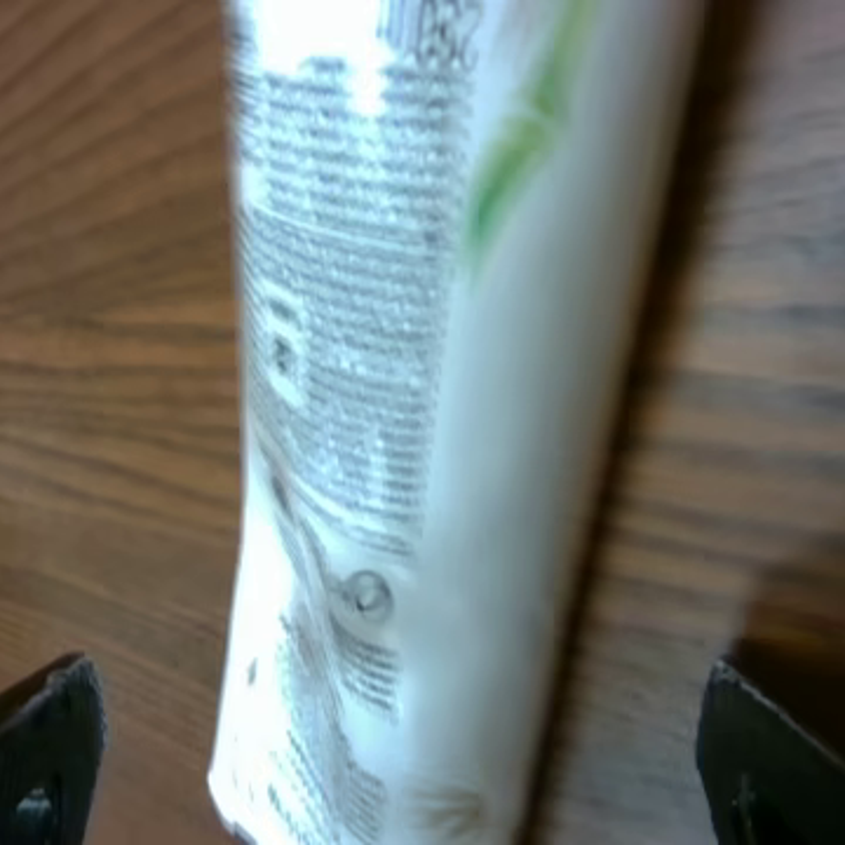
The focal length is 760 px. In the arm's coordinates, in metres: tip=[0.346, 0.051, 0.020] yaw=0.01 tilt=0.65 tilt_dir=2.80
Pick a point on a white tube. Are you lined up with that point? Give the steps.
White tube: pixel (454, 125)
Going straight down, the gripper lands at: (433, 668)
Error right in the image ≈ 0.008 m
Error up in the image ≈ 0.067 m
Image right, in the arm's axes = (cos(yaw), sin(yaw)) = (cos(0.01), sin(0.01)) = (1.000, 0.010)
Image up, in the arm's axes = (-sin(yaw), cos(yaw)) = (-0.010, 1.000)
Move = error right * image right + error up * image up = 0.008 * (1.000, 0.010) + 0.067 * (-0.010, 1.000) = (0.007, 0.067) m
Target = tip + move = (0.346, 0.051) + (0.007, 0.067) = (0.353, 0.118) m
Length of the move = sqrt(0.007^2 + 0.067^2) = 0.067 m
Lined up (within 0.02 m)? 0.067 >= 0.02, so no
